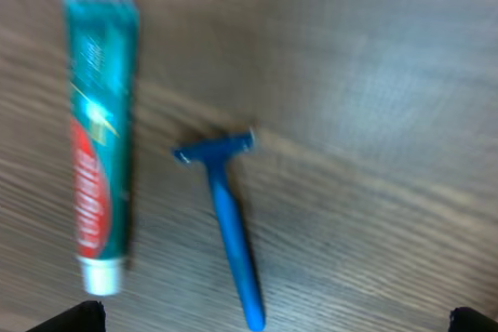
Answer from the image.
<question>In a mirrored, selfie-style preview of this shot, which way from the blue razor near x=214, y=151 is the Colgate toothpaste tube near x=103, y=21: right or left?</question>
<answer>right</answer>
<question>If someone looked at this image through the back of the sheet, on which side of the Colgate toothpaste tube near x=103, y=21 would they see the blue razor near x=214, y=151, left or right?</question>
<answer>left</answer>
